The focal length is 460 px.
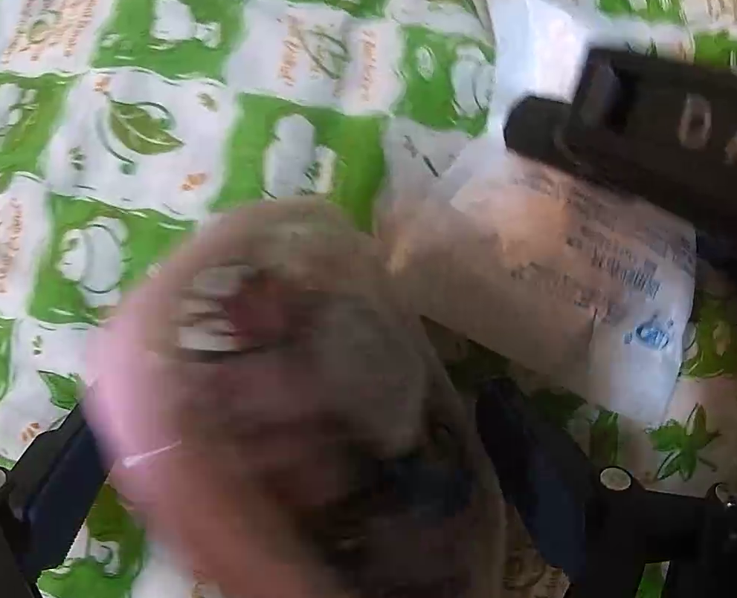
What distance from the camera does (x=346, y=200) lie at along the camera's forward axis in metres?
0.113

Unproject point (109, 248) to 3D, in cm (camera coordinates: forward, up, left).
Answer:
(10.0, 1.2, 6.4)

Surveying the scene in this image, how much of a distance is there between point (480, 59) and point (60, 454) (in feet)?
0.502

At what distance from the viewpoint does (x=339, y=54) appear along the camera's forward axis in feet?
0.390

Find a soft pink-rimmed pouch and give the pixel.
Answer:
(295, 400)

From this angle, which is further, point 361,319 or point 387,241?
point 387,241

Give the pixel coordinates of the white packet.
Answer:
(570, 259)

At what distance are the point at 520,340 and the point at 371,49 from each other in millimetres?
92

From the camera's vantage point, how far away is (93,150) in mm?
100

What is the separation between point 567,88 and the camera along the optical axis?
10.4 centimetres

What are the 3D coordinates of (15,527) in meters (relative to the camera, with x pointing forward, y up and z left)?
(0.049, -0.038, 0.053)

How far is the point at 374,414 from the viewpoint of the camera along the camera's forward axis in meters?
0.080

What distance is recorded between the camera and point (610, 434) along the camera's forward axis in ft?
0.393

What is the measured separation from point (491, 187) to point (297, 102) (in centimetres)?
5.6

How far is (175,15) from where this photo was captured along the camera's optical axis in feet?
0.352

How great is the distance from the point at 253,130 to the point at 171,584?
0.402 feet

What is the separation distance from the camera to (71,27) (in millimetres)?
99

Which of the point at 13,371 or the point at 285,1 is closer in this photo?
the point at 13,371
